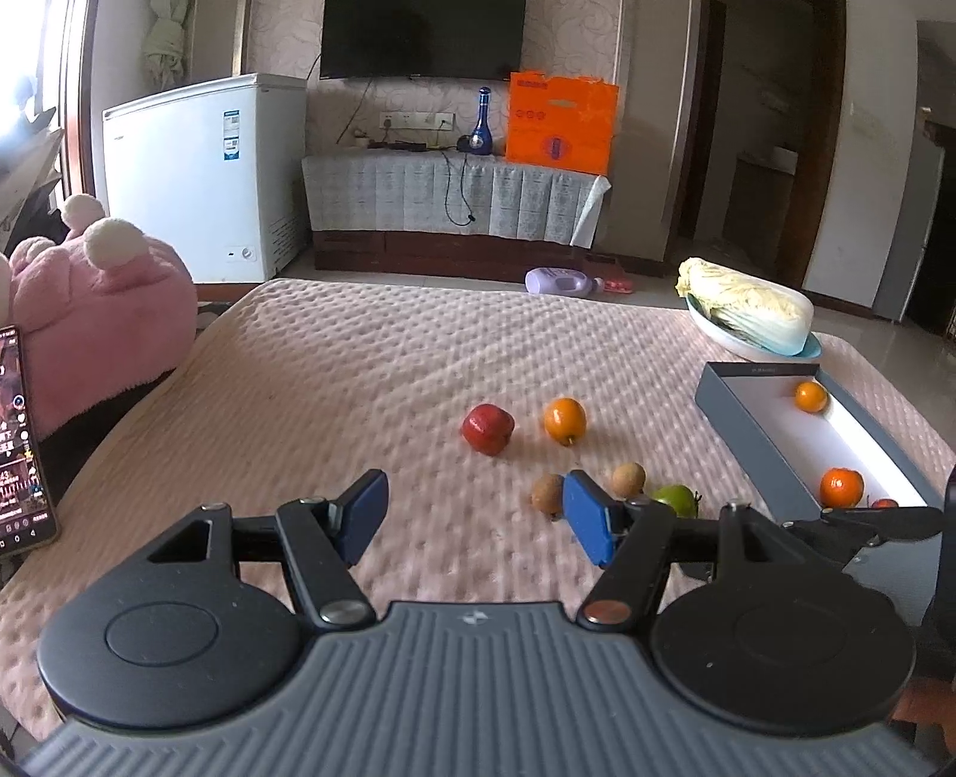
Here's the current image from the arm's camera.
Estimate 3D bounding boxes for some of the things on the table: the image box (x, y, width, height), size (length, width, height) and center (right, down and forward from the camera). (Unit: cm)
red apple: [461, 403, 54, 54]; [3.2, 2.5, 2.7]; [0.6, 3.1, 31.3] cm

